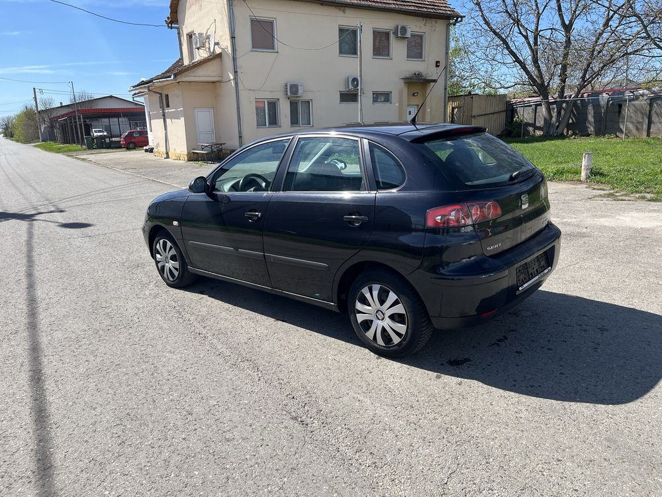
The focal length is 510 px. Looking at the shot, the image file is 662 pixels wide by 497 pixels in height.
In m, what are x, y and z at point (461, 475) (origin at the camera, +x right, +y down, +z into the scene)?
(0.64, 1.12, 2.53)

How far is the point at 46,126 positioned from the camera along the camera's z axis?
79.8 m

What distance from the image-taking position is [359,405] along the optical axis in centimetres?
318

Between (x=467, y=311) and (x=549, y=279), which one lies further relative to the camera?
(x=549, y=279)

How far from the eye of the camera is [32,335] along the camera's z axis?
4406 millimetres

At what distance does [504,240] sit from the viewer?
3.55 metres

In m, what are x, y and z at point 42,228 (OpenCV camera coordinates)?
(-5.10, -0.34, 9.00)

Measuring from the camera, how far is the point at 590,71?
22812 mm

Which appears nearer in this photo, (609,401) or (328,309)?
(609,401)

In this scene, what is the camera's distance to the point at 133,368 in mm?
3773

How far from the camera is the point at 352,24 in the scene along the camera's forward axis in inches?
886

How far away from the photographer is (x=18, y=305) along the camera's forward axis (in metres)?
5.18

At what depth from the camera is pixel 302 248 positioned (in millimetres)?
4047

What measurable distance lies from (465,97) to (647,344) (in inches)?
1000

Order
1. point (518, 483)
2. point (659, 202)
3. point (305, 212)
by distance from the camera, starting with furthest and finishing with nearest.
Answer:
point (659, 202), point (305, 212), point (518, 483)

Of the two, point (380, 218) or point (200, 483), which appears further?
point (380, 218)

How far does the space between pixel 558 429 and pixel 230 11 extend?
20281 millimetres

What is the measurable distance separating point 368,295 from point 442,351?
722 millimetres

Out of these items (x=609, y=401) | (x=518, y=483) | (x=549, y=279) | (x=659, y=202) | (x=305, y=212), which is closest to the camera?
(x=518, y=483)

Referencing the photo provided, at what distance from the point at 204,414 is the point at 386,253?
1.57m

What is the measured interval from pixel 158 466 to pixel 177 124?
2267cm

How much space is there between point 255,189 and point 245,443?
7.55ft

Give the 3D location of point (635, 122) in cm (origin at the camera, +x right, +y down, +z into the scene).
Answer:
(1346, -555, 2255)
